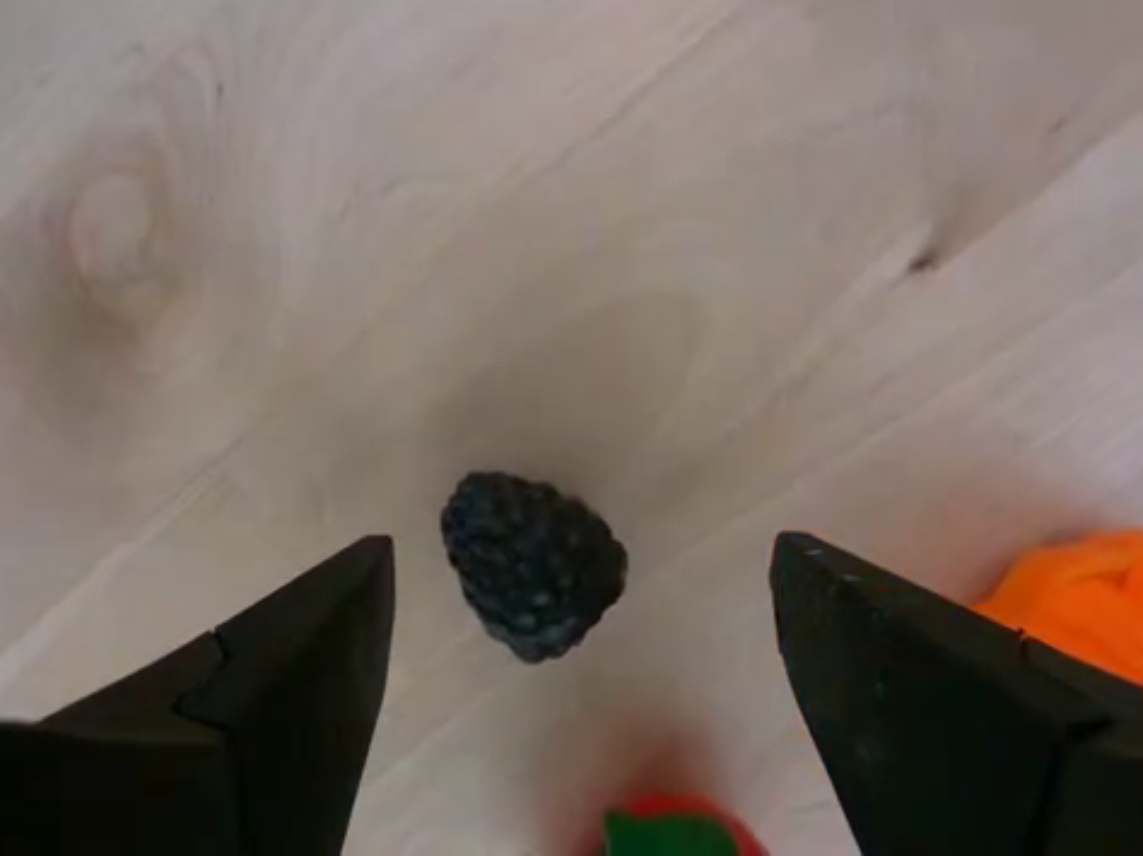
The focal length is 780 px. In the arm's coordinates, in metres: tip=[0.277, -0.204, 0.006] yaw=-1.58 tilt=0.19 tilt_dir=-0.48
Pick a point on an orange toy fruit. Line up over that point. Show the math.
Orange toy fruit: pixel (1136, 599)
Going straight down, the gripper lands at: (564, 566)
Error right in the image: about 0.078 m
Error up in the image: about -0.004 m
Image right, in the arm's axes = (cos(yaw), sin(yaw)) = (cos(-1.58), sin(-1.58)) = (-0.009, -1.000)
Image up, in the arm's axes = (-sin(yaw), cos(yaw)) = (1.000, -0.009)
Move = error right * image right + error up * image up = 0.078 * (-0.009, -1.000) + (-0.004) * (1.000, -0.009) = (-0.005, -0.078) m
Goal = tip + move = (0.277, -0.204) + (-0.005, -0.078) = (0.272, -0.282) m
Distance to move = sqrt((-0.005)^2 + (-0.078)^2) = 0.078 m
Lined up before the move (within 0.02 m)? 0.078 >= 0.02, so no
